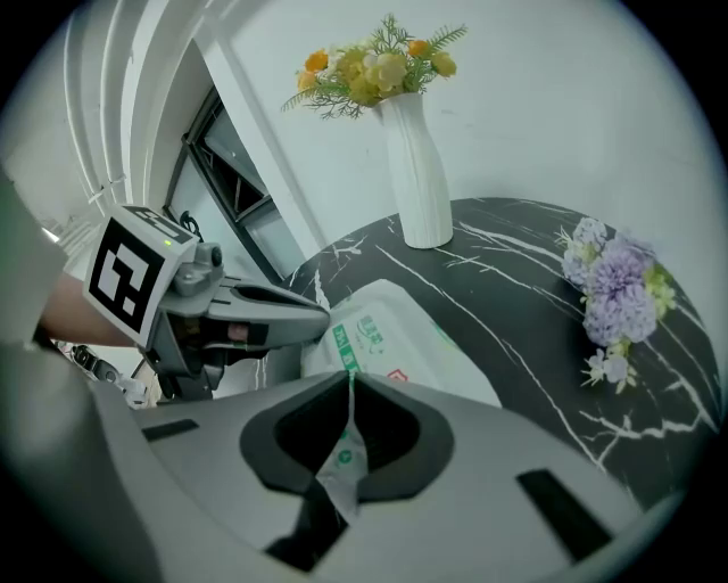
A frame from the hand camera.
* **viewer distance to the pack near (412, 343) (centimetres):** 11.4
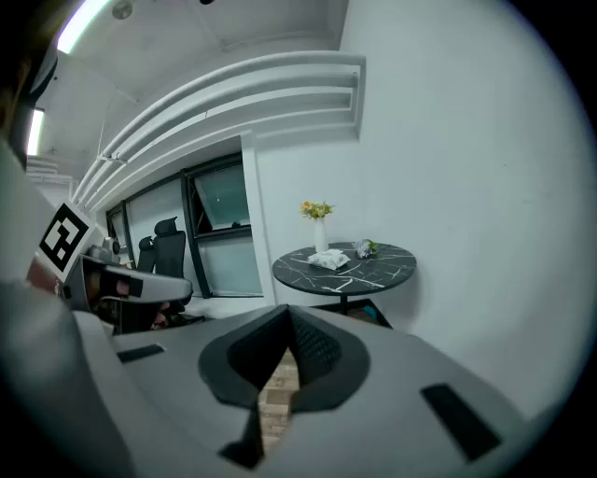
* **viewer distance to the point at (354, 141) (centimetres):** 107.3
